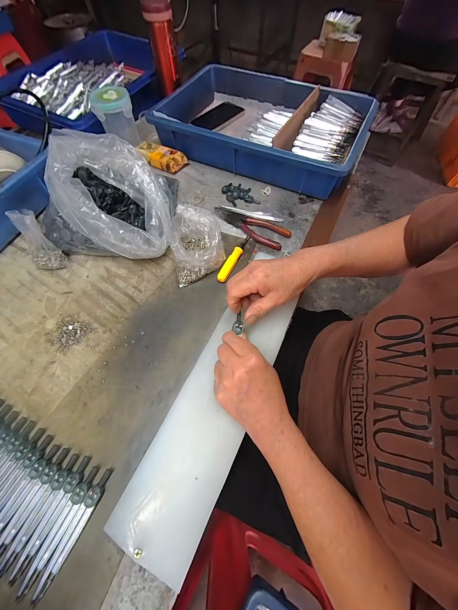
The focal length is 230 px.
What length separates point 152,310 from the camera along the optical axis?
0.349 m

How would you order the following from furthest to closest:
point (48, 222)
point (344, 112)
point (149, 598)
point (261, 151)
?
1. point (344, 112)
2. point (261, 151)
3. point (48, 222)
4. point (149, 598)

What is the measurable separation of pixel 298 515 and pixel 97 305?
366 mm

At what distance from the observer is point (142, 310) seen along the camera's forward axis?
0.349 meters

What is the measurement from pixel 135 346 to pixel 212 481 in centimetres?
19.3

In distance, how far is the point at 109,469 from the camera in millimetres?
256

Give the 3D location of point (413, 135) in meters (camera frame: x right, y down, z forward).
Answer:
(1.146, -1.056, 1.411)

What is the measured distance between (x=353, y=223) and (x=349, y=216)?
6.6 centimetres

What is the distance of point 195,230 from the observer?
1.269ft

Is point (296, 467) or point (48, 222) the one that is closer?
point (296, 467)

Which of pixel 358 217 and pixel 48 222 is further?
pixel 358 217

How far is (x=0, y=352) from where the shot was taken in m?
0.318

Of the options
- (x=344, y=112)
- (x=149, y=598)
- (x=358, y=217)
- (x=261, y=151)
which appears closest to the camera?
(x=149, y=598)

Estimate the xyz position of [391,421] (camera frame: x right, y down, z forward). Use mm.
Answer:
(141, 101, 196)

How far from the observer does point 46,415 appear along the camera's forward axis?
28.2 cm

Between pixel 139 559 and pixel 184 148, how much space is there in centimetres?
65.5

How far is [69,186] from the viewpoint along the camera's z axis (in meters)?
0.346

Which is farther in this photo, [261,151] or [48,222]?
[261,151]

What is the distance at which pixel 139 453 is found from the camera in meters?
0.264

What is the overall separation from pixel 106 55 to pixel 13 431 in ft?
3.274

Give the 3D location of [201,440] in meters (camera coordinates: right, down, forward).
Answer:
(-0.031, 0.158, 0.263)

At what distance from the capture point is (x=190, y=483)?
0.804 feet

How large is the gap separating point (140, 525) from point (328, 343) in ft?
1.073
